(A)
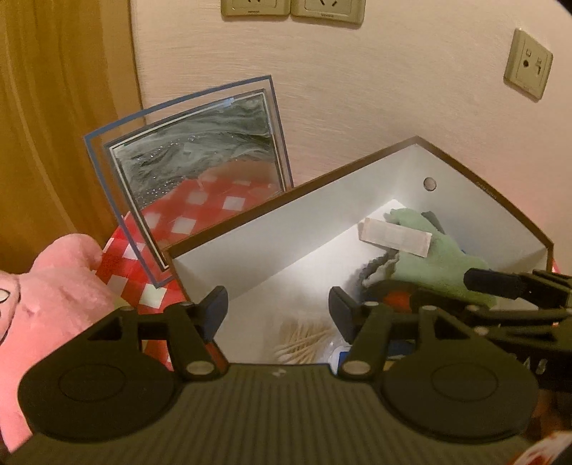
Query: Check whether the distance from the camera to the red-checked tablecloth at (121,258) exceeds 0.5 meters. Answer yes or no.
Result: no
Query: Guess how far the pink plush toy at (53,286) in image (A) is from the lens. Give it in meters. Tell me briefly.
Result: 0.131 meters from the camera.
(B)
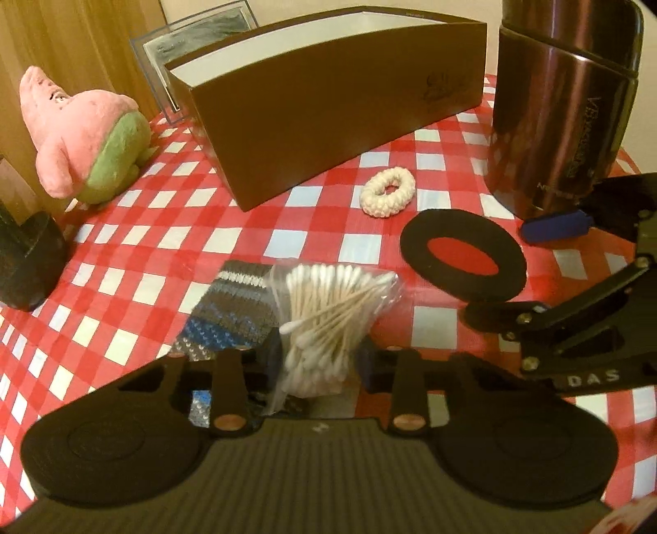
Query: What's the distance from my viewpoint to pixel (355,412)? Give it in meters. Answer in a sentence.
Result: It's 0.146 meters away.
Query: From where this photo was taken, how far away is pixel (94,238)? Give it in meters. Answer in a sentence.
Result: It's 0.280 meters away.
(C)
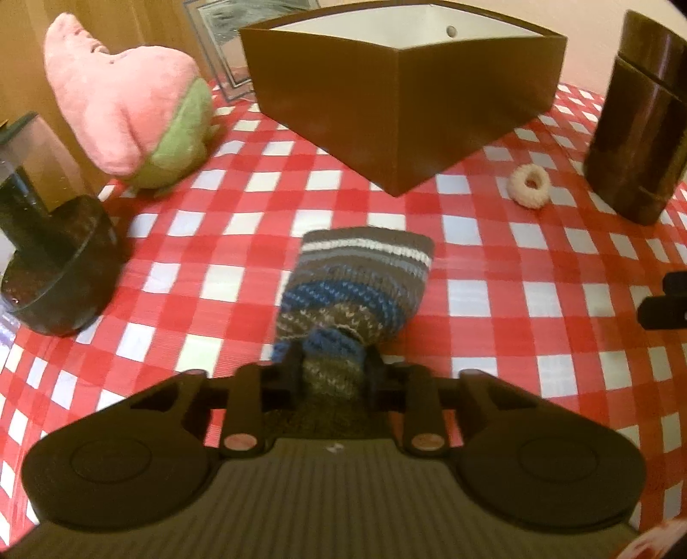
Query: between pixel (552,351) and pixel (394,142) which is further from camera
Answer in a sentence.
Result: Pixel (394,142) is deeper.
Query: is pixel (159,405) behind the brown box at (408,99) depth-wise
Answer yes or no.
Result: no
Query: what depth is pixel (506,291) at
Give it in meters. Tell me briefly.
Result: 0.185 meters from the camera.
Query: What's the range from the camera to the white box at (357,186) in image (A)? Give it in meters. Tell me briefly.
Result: Roughly 0.286 meters from the viewpoint.
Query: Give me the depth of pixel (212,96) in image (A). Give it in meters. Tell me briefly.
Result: Approximately 0.249 meters.
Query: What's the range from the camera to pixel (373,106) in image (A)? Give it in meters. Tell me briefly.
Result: About 0.312 meters from the camera.
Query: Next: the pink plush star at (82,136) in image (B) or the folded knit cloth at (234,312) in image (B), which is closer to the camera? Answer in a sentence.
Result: That's the folded knit cloth.
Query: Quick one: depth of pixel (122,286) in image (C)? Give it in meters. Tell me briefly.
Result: Maybe 0.217 meters.
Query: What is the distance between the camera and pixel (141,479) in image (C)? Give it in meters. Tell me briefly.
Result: Maybe 0.042 meters.
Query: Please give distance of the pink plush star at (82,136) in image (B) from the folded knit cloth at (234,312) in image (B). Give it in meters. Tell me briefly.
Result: Somewhere around 0.290 meters.
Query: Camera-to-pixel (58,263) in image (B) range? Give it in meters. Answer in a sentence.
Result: It's 0.249 meters away.
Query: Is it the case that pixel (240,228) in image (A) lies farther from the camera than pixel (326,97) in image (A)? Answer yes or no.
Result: no
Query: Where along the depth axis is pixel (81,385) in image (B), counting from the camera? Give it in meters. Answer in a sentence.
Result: The camera is 0.170 meters from pixel (81,385) in image (B).
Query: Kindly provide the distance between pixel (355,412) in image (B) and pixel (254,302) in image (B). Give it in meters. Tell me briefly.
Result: About 0.084 meters, straight-line.
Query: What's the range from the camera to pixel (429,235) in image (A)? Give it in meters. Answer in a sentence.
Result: That's 0.280 meters.
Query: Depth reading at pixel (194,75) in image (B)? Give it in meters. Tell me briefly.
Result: About 0.340 meters from the camera.
